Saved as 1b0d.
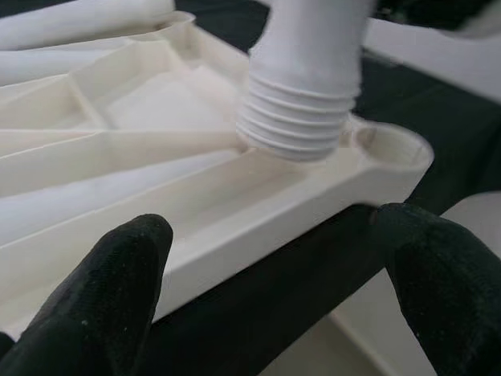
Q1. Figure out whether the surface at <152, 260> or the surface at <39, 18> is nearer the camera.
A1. The surface at <152, 260>

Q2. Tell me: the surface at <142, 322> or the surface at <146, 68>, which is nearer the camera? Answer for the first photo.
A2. The surface at <142, 322>

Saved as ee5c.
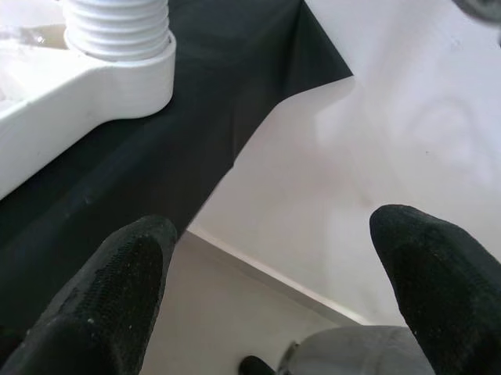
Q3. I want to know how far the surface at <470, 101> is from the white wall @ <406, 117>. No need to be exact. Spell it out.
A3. Eight centimetres

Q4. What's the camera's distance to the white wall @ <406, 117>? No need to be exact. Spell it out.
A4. Forty-six centimetres

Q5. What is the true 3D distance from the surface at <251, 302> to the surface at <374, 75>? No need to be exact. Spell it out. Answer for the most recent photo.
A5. Sixty-six centimetres

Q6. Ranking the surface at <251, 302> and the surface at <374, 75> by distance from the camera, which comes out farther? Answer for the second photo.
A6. The surface at <251, 302>

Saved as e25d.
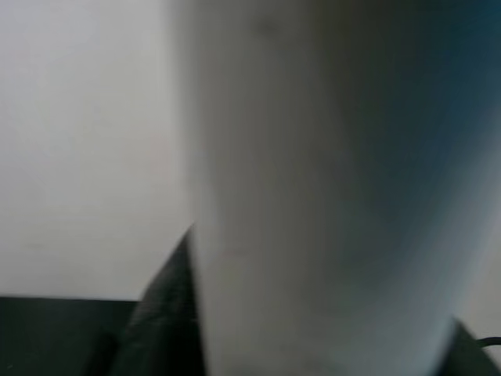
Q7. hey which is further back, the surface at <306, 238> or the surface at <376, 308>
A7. The surface at <306, 238>

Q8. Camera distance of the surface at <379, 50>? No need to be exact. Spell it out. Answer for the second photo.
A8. Forty-three centimetres

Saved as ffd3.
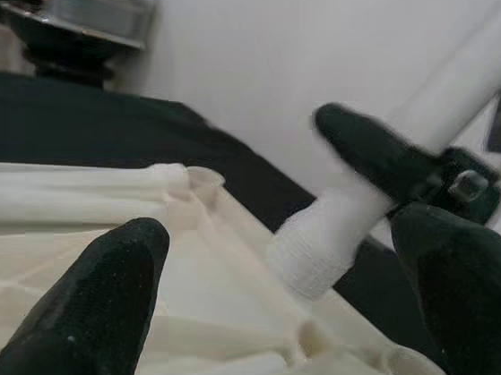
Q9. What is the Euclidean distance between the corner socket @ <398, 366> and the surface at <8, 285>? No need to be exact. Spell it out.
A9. Thirty-one centimetres

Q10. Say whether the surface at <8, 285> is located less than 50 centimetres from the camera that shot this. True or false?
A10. True

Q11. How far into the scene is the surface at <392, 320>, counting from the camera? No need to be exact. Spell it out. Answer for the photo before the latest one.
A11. Nine centimetres

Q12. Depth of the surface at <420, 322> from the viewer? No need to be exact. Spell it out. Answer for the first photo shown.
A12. Eight centimetres

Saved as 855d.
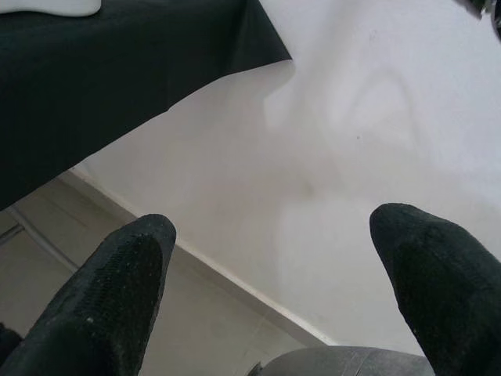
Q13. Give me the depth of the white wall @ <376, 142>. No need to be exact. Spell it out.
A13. Forty-six centimetres

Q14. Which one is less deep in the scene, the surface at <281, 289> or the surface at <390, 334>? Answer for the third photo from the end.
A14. The surface at <390, 334>

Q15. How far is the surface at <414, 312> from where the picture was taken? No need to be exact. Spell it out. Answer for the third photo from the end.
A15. Nine centimetres

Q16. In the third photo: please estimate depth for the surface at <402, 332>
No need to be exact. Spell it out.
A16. Nine centimetres

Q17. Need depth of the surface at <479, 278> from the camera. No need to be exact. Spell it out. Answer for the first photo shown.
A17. Six centimetres

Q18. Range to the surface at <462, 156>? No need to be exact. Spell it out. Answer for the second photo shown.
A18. Forty-six centimetres

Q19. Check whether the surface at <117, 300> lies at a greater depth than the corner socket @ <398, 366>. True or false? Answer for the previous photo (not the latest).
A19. False

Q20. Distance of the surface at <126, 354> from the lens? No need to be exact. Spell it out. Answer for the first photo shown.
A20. Seven centimetres

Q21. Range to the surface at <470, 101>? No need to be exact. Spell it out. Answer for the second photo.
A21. Forty-two centimetres

